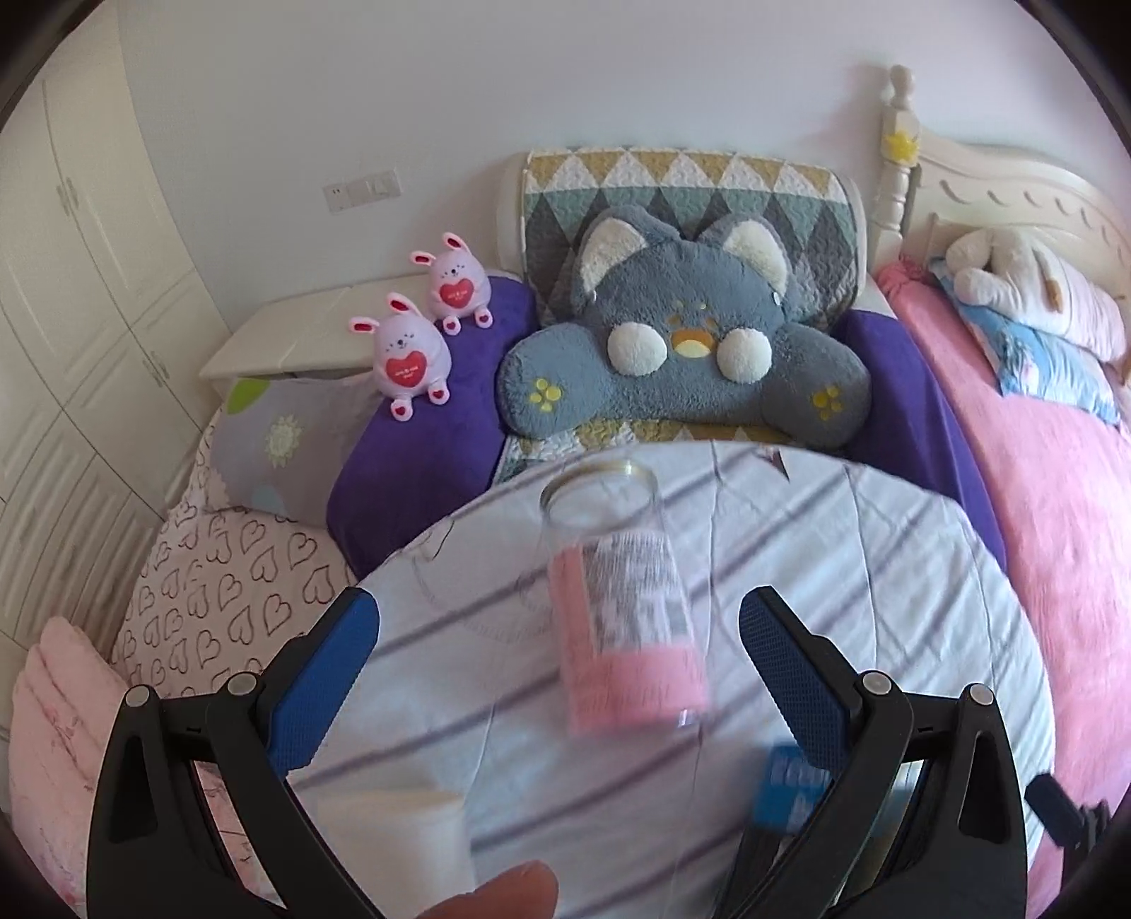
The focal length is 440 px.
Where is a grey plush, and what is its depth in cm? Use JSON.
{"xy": [814, 394], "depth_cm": 61.3}
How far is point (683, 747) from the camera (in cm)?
18.4
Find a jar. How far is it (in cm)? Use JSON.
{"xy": [622, 620], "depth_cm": 17.2}
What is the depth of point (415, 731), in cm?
20.2
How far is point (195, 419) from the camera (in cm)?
133.4
